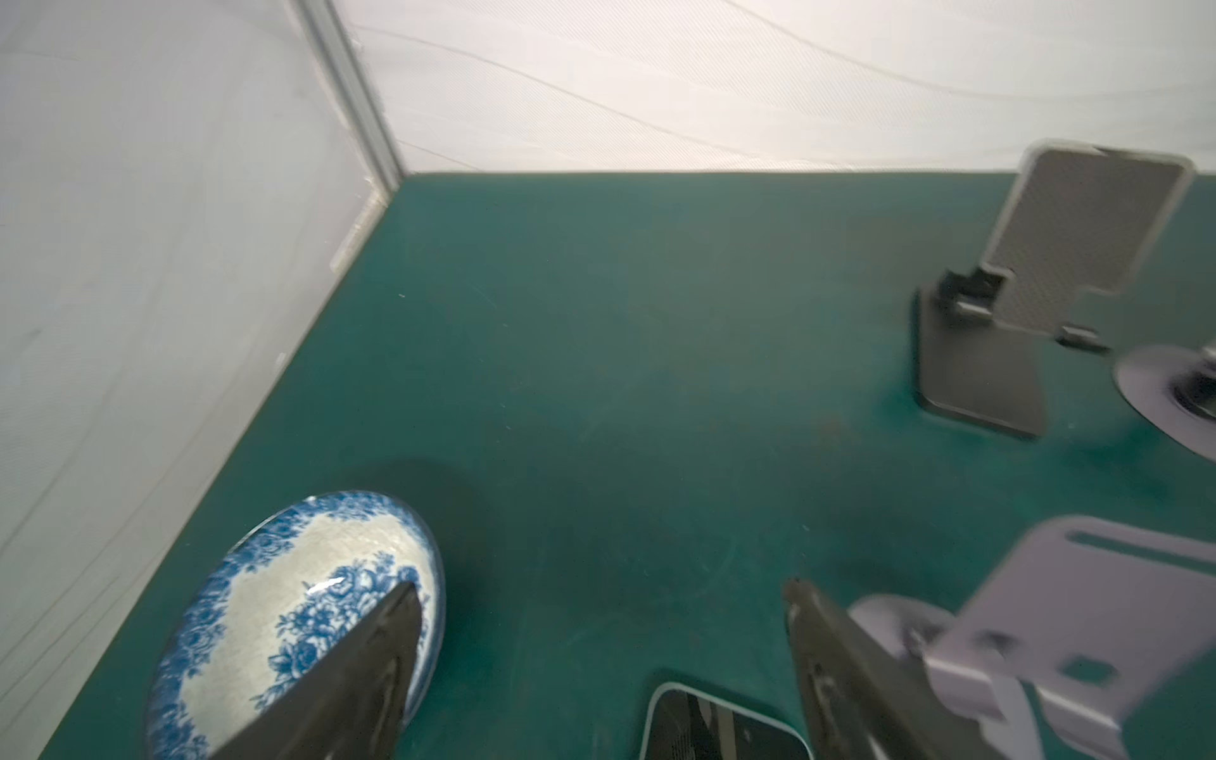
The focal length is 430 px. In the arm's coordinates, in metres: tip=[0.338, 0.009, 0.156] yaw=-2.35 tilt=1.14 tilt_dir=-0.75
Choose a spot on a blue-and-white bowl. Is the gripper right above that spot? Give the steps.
Blue-and-white bowl: at (318, 563)
Where the gripper would land: (615, 677)
Error right in the picture ≈ -0.155 m
Error up in the picture ≈ 0.048 m
Picture right, in the arm's axes = (cos(yaw), sin(yaw)) = (cos(-2.35), sin(-2.35)) = (-0.703, -0.711)
Picture up, in the arm's axes = (-sin(yaw), cos(yaw)) = (0.711, -0.703)
Move = error right * picture right + error up * picture up = -0.155 * (-0.703, -0.711) + 0.048 * (0.711, -0.703) = (0.143, 0.076) m
Target = tip + move = (0.338, 0.009) + (0.143, 0.076) = (0.481, 0.085) m
Distance to move = sqrt(0.143^2 + 0.076^2) = 0.162 m
Lined up (within 0.02 m)? 0.162 >= 0.02, so no
